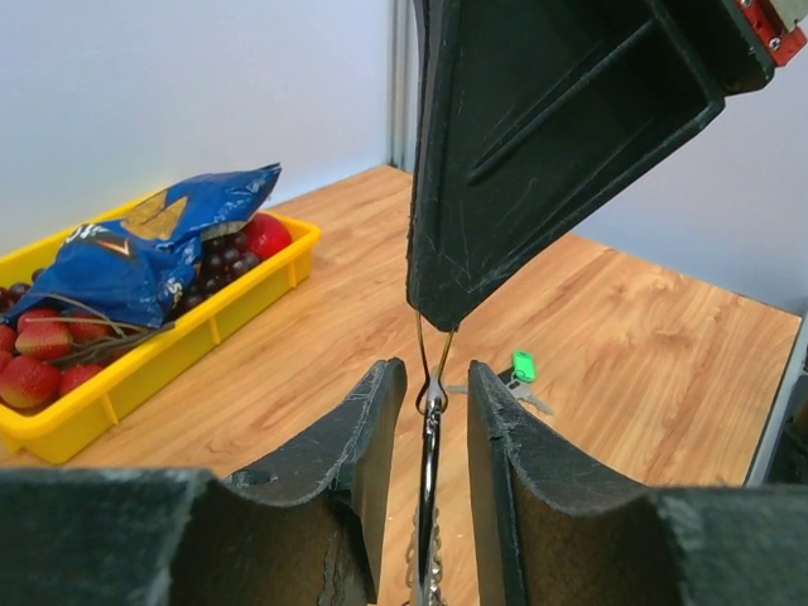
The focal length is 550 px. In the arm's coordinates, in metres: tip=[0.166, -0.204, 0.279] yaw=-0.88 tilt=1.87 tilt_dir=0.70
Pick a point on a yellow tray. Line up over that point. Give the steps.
Yellow tray: pixel (56, 432)
Spot straight below the gripper: (430, 372)
Gap right in the image ≈ -0.280 m
Gap up in the image ≈ 0.179 m, ignoring height (the point only appears below the landing spot because of the viewpoint)
Image right, in the arm's axes = (cos(yaw), sin(yaw)) = (cos(-0.88), sin(-0.88)) = (0.637, -0.771)
Image up, in the arm's axes = (-sin(yaw), cos(yaw)) = (0.771, 0.637)
Move = gap right × image right + gap up × image up = -0.280 × (0.637, -0.771) + 0.179 × (0.771, 0.637) = (-0.040, 0.330) m
New position = tip + move = (0.166, -0.204) + (-0.040, 0.330) = (0.126, 0.126) m
Distance to move = √((-0.040)² + 0.330²) = 0.332 m
Already lined up (within 0.02 m)? 0.332 ≥ 0.02, so no
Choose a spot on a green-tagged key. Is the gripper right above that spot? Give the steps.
Green-tagged key: pixel (524, 365)
Spot straight below the gripper: (430, 372)
Gap right in the image ≈ 0.106 m
Gap up in the image ≈ 0.324 m
Image right, in the arm's axes = (cos(yaw), sin(yaw)) = (cos(-0.88), sin(-0.88)) = (0.637, -0.771)
Image up, in the arm's axes = (-sin(yaw), cos(yaw)) = (0.771, 0.637)
Move = gap right × image right + gap up × image up = 0.106 × (0.637, -0.771) + 0.324 × (0.771, 0.637) = (0.317, 0.125) m
New position = tip + move = (0.166, -0.204) + (0.317, 0.125) = (0.483, -0.079) m
Distance to move = √(0.317² + 0.125²) = 0.341 m
Lined up (within 0.02 m)? 0.341 ≥ 0.02, so no
